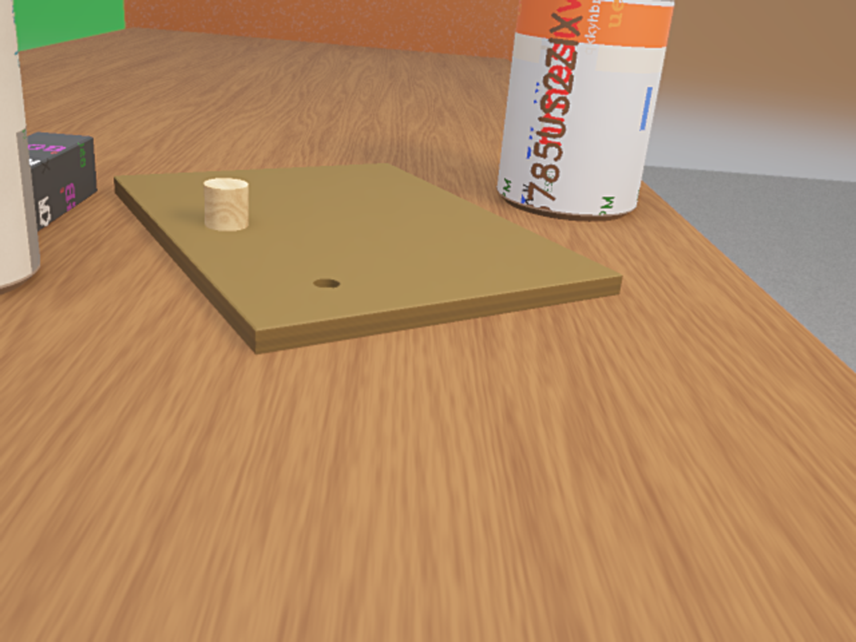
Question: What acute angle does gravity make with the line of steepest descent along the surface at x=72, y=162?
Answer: 0°

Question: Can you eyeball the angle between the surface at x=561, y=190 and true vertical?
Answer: 0°

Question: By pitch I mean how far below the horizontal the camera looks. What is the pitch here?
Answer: 23°

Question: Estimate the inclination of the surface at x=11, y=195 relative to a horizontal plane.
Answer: 90°

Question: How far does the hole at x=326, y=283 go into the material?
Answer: 0.3 centimetres

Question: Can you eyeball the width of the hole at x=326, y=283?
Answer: 0.9 centimetres

